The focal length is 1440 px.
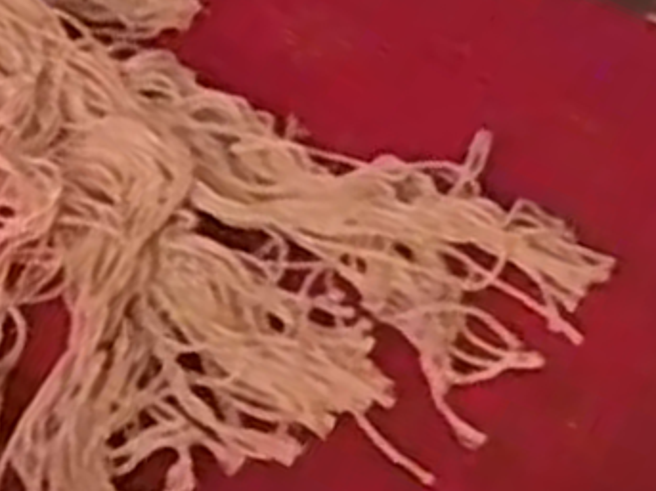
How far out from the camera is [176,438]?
1.418 feet

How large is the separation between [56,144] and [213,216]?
0.07 metres

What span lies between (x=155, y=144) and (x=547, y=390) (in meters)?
0.16

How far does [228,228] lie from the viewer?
499 mm

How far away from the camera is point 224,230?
0.50m

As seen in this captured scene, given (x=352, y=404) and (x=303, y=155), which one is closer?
(x=352, y=404)

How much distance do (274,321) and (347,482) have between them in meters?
0.06

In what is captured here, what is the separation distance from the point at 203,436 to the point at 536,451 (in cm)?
10.5

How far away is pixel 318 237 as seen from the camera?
0.50m

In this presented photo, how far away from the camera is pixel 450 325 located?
47.5 cm

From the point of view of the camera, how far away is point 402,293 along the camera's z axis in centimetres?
48.9

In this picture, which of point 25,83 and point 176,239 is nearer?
point 176,239

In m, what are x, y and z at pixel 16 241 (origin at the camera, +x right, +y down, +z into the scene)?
(-0.105, -0.001, 0.483)

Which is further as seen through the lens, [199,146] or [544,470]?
[199,146]

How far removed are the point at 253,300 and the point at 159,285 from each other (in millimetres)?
31

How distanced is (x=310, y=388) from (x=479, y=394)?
5.6 cm

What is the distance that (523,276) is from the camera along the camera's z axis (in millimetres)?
503

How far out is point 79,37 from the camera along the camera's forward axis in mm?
534

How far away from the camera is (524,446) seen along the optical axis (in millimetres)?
456

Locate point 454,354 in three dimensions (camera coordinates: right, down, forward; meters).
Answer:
(0.041, 0.036, 0.472)

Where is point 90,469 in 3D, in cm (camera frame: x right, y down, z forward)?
(-7.0, 6.6, 42.6)
